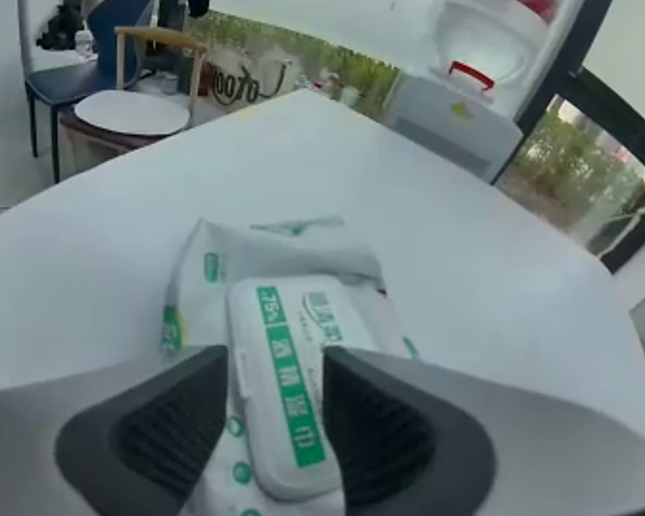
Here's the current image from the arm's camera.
distance camera the wet wipes pack at (267, 294)
Roughly is fine. Answer "unknown" if you can't see it. 15 centimeters
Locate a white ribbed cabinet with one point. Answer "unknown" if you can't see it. unknown
Tell which is farther away: the point at (108, 43) or the point at (77, 110). The point at (108, 43)
